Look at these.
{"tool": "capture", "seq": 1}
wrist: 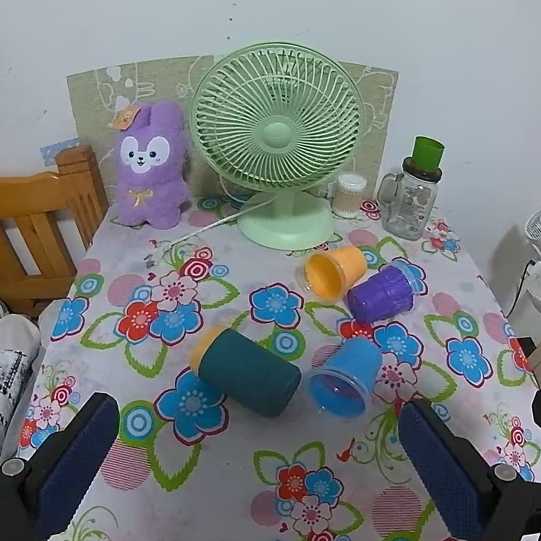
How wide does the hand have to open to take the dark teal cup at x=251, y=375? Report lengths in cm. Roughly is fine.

Looks like 6 cm.

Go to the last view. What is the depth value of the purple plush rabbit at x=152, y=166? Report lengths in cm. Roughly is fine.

About 51 cm from the camera.

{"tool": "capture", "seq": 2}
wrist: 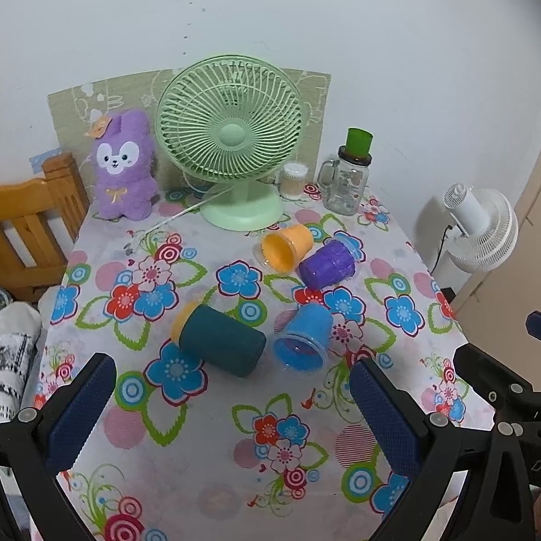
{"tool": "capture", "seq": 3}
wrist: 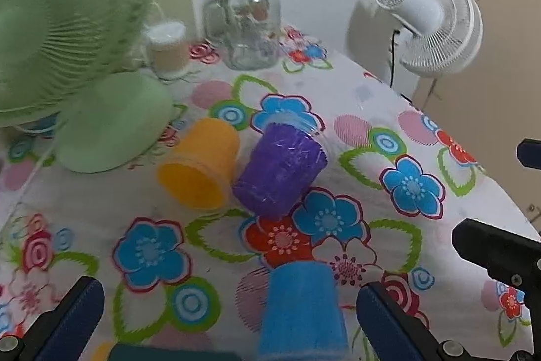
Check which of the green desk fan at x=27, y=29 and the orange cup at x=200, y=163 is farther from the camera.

The orange cup, I'd say.

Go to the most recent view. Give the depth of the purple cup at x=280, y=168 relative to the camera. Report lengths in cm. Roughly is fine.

Looks like 26 cm.

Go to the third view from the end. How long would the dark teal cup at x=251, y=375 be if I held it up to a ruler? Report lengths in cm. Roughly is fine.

Around 11 cm long.

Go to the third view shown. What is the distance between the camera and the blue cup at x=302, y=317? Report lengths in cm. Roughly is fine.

About 19 cm.

